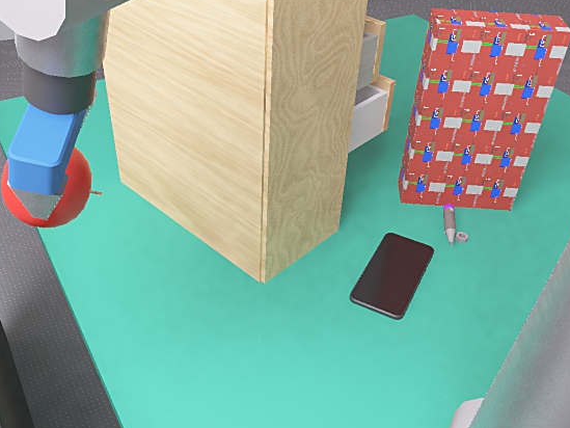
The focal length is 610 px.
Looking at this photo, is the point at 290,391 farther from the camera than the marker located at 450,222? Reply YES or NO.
NO.

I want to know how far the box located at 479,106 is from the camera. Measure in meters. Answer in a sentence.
Judging by eye, the box located at 479,106 is 0.887 meters from the camera.

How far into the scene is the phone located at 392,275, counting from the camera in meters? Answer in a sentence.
The camera is separated from the phone located at 392,275 by 0.864 meters.

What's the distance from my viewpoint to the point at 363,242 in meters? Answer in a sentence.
In camera coordinates, the point at 363,242 has a depth of 0.928 meters.

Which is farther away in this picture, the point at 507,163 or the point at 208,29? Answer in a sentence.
In this photo, of the point at 507,163 and the point at 208,29, the more distant one is the point at 507,163.

